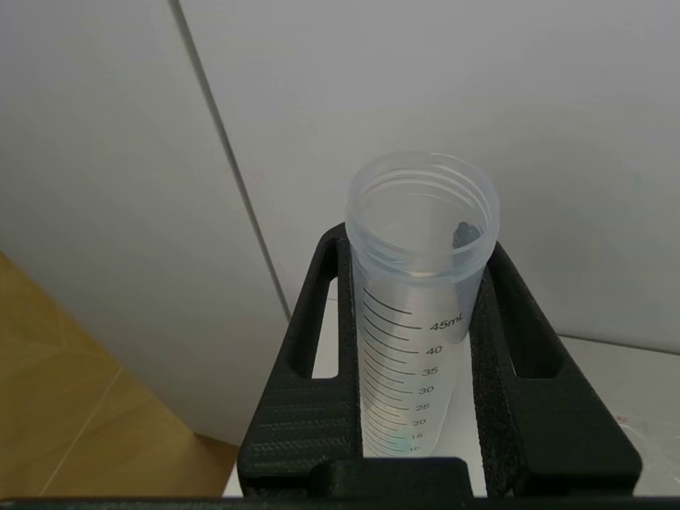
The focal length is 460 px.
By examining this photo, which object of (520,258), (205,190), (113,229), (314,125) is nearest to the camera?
(314,125)

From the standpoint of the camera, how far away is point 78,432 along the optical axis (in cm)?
121.6

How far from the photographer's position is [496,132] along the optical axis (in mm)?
269

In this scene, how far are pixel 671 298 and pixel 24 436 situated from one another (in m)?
1.466

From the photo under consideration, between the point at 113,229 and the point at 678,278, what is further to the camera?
the point at 113,229

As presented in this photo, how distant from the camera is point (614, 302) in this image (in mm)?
351

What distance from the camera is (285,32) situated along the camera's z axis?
0.854ft

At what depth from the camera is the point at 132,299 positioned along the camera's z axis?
0.623 meters

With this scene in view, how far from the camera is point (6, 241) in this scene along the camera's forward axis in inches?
23.48

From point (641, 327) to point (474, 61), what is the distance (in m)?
0.276

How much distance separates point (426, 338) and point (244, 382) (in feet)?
2.245

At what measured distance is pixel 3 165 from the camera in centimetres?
46.0

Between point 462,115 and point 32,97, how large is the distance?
0.330 m

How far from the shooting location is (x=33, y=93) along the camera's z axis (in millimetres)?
364

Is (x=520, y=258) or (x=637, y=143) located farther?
(x=520, y=258)

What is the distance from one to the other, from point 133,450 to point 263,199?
1.048 meters

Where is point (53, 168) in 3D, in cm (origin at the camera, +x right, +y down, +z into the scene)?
(-26.3, -8.0, 43.6)

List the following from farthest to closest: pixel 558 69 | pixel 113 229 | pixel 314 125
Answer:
pixel 113 229, pixel 314 125, pixel 558 69

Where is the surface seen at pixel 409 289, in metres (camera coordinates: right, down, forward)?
(0.016, 0.008, 0.101)

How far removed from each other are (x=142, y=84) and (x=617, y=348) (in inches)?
17.00

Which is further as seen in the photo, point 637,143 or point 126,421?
point 126,421

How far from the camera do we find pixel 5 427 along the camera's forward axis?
4.134ft

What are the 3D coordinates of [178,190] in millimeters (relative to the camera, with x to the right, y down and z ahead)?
(-138, -55, 402)
